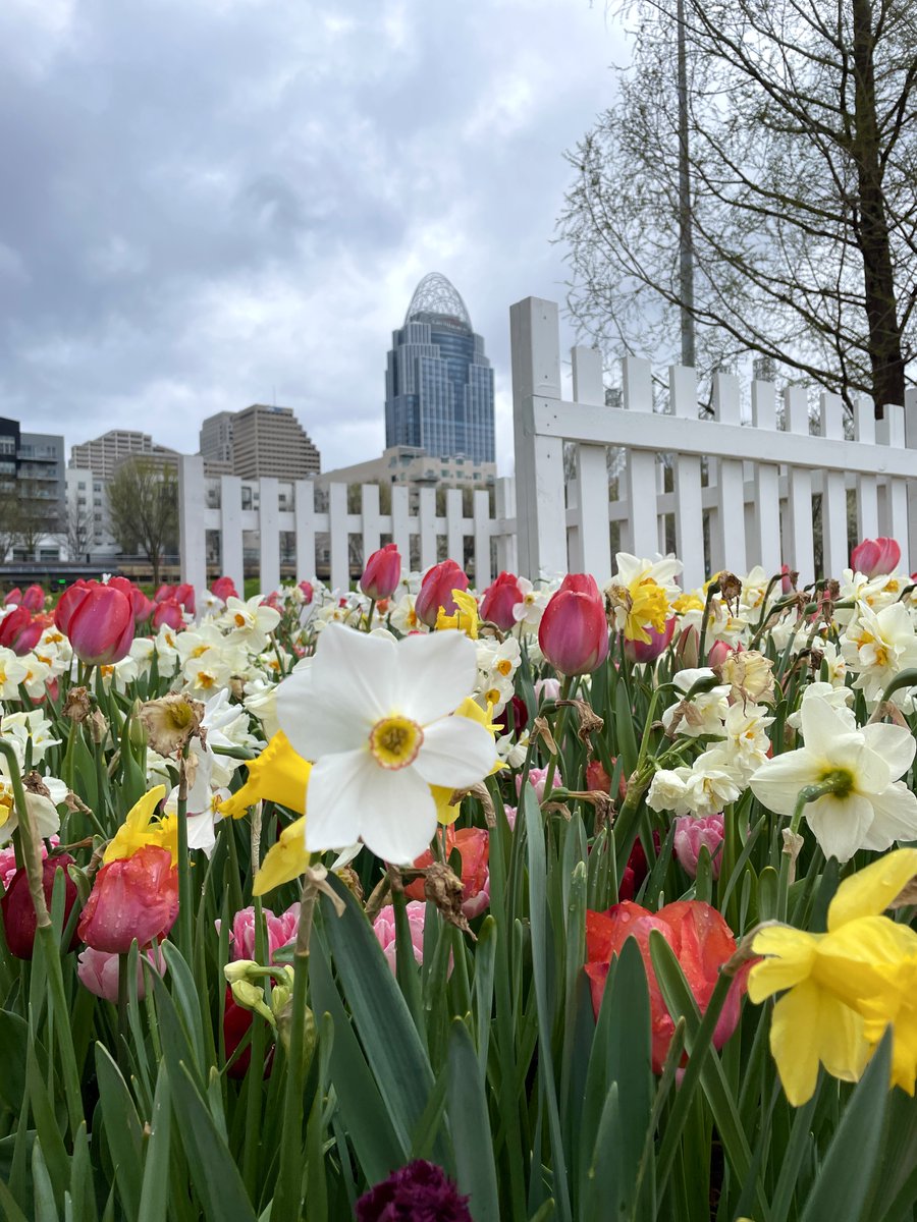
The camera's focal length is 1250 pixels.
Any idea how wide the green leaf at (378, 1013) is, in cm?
around 2.6 cm
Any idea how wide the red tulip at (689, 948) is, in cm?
around 6.8 cm
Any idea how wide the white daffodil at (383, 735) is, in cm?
around 7.1 cm
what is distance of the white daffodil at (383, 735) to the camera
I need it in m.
around 0.412 m
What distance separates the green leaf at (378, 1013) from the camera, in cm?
around 45.0 cm
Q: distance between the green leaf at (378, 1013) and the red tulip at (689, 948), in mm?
around 125 mm
